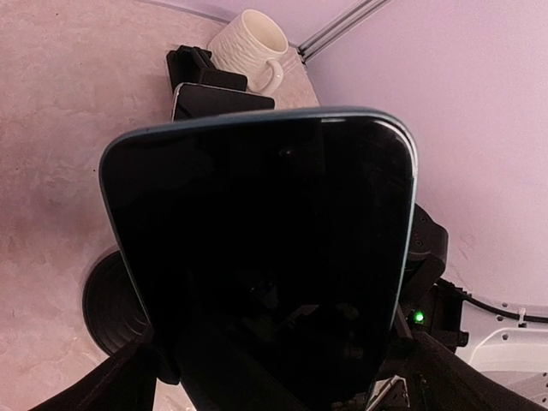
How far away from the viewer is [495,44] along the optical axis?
0.391 metres

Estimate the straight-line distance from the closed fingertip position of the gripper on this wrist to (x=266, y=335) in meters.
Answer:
0.009

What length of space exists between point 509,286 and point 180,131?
23.66 inches

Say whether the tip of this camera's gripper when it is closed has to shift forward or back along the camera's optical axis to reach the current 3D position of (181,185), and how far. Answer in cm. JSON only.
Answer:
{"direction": "back", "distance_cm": 2.4}

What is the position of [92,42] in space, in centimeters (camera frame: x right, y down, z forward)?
(-22.6, -20.3, 29.0)

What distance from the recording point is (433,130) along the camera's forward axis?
510mm

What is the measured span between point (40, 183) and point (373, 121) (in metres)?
0.283

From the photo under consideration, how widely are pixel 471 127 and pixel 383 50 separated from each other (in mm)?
247

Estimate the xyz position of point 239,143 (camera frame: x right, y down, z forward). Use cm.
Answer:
(-0.8, -1.4, 6.7)

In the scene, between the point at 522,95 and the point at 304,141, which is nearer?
the point at 304,141

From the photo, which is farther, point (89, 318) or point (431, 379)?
point (89, 318)

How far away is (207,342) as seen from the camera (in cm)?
9.4

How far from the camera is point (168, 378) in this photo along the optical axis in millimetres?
96

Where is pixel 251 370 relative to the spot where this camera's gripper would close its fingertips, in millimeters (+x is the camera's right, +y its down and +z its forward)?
(-10, 10, 6)

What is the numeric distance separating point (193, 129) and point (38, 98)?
0.968ft

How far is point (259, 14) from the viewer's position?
0.397m

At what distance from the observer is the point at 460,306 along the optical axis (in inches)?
8.14

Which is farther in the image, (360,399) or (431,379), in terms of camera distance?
(360,399)

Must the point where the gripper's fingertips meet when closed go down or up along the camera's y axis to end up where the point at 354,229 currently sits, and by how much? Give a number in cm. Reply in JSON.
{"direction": "up", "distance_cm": 4.5}

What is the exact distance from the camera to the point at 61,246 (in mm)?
219

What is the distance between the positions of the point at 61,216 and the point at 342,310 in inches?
10.01

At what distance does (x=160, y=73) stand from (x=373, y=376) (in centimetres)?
39.2

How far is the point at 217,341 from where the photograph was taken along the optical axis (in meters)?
0.094

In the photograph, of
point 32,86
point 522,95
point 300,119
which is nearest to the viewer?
point 300,119

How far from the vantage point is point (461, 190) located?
1.592 feet

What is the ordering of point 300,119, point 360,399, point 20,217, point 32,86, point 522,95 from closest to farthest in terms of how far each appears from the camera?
point 300,119 < point 360,399 < point 20,217 < point 32,86 < point 522,95

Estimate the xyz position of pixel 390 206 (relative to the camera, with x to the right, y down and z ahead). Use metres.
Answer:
(0.029, 0.000, 0.072)
